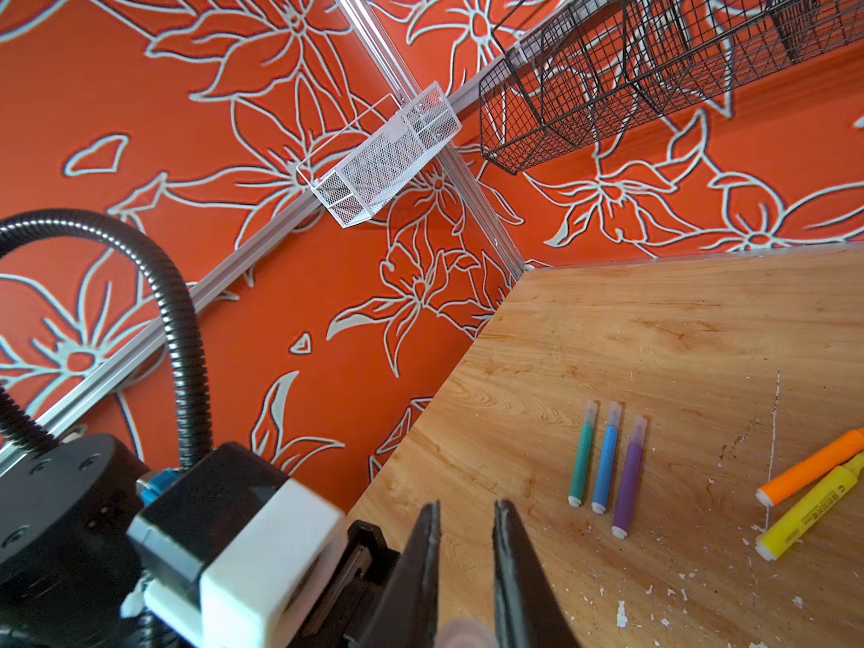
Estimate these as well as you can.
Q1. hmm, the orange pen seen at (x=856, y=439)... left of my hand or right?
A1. right

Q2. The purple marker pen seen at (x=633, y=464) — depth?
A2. 0.412 m

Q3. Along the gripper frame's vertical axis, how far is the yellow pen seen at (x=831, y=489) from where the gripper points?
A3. down 0.170 m

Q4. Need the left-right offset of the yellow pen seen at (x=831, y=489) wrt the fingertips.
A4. right 0.304 m

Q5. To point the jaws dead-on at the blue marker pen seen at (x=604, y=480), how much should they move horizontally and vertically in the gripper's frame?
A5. right 0.161 m; down 0.262 m

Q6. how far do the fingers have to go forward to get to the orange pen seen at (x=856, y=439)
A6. 0.170 m

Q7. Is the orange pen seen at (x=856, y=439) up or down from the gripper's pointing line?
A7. down

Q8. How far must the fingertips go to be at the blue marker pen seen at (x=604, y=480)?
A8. 0.384 m

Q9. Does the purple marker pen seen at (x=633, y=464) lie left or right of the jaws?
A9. right

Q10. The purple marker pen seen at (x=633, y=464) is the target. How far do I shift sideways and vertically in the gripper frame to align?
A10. right 0.191 m; down 0.241 m

